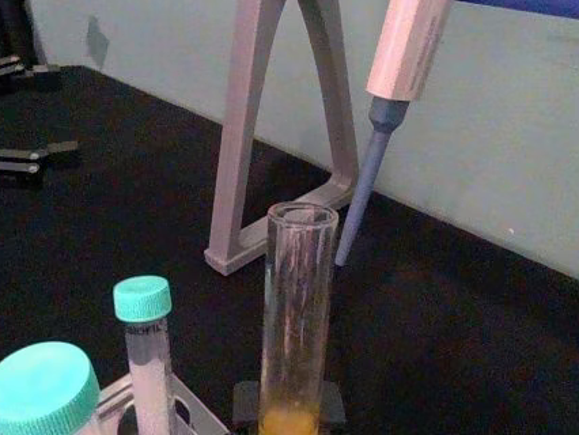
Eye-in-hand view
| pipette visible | YES |
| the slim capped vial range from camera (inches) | 8 |
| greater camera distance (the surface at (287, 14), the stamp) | no stamp in this image |
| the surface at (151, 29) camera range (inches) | 26 |
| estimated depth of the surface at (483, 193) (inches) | 17 |
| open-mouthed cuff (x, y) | not visible |
